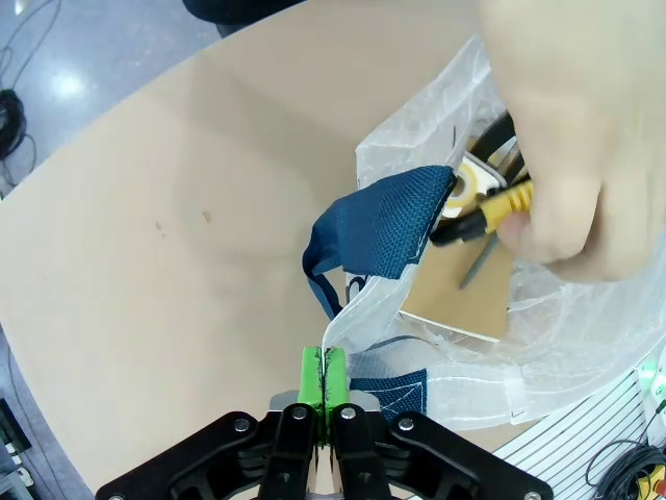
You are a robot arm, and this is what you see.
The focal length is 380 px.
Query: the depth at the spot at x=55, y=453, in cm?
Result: 124.9 centimeters
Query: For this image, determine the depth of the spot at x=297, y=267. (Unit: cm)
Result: 39.0 centimeters
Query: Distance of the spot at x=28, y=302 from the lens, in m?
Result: 0.388 meters
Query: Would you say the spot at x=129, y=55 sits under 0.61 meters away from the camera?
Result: no
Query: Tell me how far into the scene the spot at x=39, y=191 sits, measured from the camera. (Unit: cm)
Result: 38.9 centimeters
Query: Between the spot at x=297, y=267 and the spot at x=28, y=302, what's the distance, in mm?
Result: 377 millimeters
